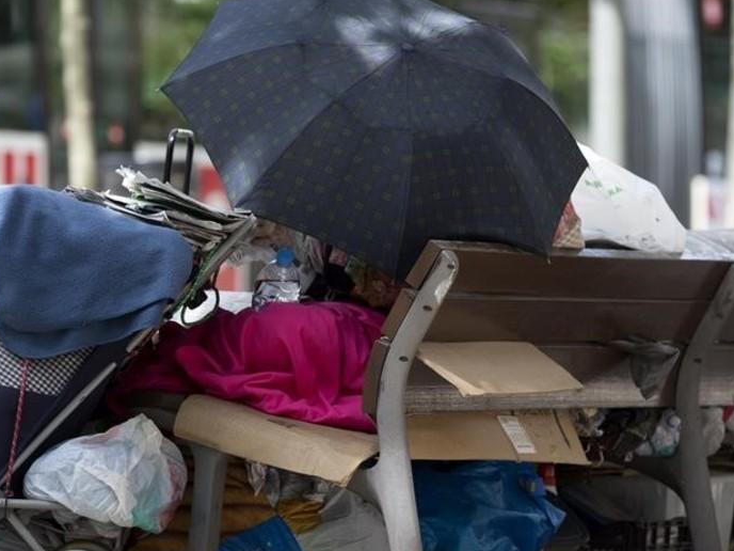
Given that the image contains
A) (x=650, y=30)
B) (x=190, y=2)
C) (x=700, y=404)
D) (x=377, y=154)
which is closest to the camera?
(x=377, y=154)

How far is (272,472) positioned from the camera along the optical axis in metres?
10.6

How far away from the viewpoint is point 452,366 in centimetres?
1012

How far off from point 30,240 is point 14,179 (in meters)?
20.5

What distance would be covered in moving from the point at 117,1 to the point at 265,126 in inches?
865

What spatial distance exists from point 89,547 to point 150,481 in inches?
8.9

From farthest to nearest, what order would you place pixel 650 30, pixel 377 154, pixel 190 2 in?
pixel 650 30 > pixel 190 2 > pixel 377 154

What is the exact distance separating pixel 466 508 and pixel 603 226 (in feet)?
2.92

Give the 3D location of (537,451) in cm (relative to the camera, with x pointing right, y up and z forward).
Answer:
(44, -45, 1065)

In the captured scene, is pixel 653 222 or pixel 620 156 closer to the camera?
pixel 653 222

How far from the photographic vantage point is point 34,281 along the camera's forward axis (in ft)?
32.6

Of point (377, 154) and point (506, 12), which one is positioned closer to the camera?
point (377, 154)

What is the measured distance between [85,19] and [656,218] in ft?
62.1

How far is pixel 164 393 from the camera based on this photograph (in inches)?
421

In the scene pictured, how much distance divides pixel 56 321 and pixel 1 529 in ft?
2.39

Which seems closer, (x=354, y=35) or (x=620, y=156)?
(x=354, y=35)

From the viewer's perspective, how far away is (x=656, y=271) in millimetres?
11289

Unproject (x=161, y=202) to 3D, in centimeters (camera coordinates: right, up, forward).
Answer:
(-53, 19, 1063)

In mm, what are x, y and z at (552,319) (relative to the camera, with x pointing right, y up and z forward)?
(486, -116, 10890)

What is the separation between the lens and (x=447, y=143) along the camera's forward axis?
1018cm

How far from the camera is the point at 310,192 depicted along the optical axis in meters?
9.97

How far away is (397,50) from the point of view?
10.4 metres

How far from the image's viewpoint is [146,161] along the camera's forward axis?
2928 cm
